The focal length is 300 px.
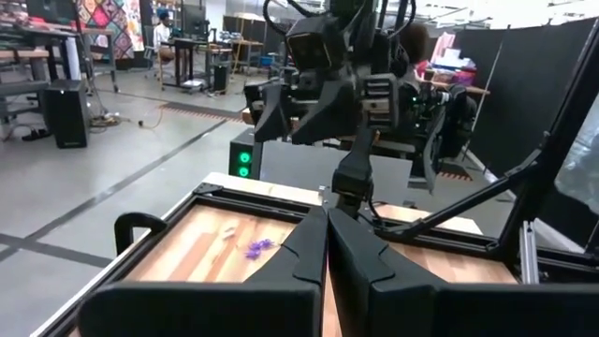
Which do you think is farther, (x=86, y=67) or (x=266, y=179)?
(x=86, y=67)

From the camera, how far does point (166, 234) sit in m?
0.61

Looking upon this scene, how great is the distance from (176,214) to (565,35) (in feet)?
11.45

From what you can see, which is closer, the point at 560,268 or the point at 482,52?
the point at 560,268

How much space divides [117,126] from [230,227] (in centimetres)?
377.8

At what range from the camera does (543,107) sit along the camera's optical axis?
107.63 inches

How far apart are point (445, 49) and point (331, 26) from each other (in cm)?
478.9

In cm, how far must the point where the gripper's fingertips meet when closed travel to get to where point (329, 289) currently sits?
46.8

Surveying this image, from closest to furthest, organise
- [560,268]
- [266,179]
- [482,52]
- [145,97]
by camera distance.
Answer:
[560,268] < [266,179] < [482,52] < [145,97]

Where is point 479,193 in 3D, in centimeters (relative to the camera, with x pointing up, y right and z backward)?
(-4.7, 37.1, -62.6)

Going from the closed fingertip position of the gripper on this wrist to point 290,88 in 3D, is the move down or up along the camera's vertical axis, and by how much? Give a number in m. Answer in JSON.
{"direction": "up", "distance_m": 0.115}

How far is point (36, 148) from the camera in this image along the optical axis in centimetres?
292.0

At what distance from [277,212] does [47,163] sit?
2.97 meters

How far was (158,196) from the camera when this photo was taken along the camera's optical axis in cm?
241.4

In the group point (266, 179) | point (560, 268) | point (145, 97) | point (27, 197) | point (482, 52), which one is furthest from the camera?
point (145, 97)

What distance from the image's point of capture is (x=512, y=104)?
316.9 centimetres

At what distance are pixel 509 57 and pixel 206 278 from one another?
402.6 centimetres

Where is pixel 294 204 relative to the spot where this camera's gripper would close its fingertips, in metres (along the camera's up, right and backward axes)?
(-0.066, -0.028, -0.657)

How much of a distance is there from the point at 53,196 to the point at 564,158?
2.89 metres

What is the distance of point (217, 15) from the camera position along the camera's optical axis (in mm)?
5264

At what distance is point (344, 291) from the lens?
0.08 m

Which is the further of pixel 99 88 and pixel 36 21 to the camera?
pixel 99 88

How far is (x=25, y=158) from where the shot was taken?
8.905ft

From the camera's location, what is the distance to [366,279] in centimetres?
6.3

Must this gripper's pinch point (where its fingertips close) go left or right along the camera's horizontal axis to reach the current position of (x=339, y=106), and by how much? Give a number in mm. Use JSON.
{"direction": "right", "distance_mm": 28}

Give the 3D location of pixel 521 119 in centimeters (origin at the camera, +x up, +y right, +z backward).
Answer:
(51.7, 221.1, -300.7)

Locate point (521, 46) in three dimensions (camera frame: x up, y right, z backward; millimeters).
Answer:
(1313, 2323, -3156)
